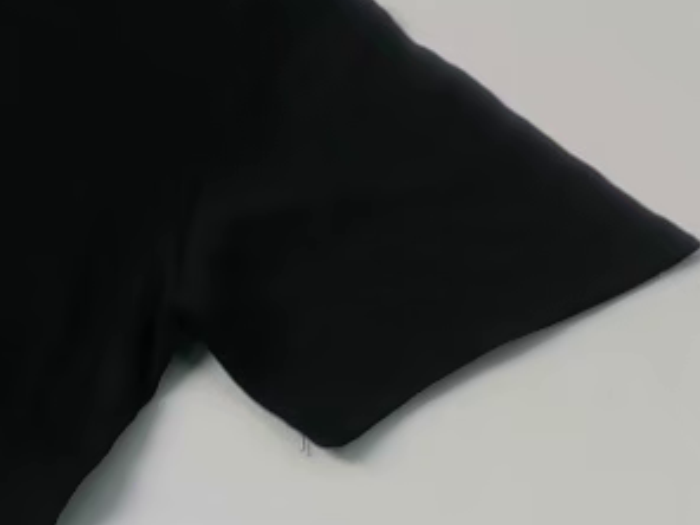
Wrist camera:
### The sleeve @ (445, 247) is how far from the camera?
49.5 cm

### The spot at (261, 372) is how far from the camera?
44.9 cm

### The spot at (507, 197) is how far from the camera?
51.5 cm

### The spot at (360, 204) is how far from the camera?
50.0 cm

